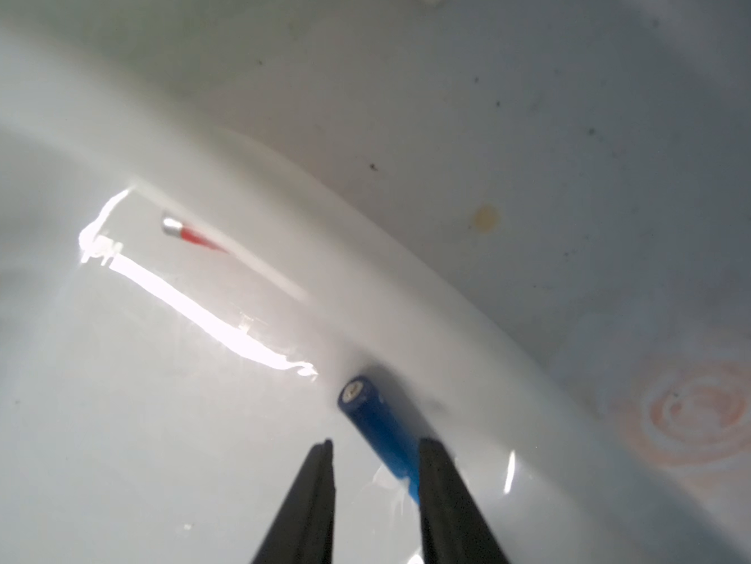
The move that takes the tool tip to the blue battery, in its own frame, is 0.00 m left, 0.01 m up and 0.01 m forward.
